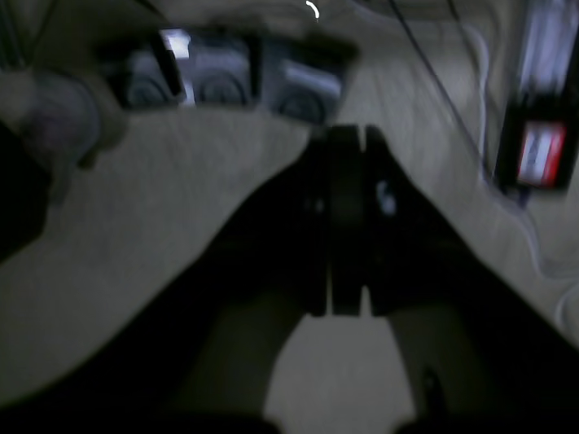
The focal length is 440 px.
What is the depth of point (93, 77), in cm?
71.8
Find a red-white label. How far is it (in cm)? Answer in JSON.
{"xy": [544, 133], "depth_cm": 59.6}
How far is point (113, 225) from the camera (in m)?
0.828
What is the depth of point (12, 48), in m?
0.668
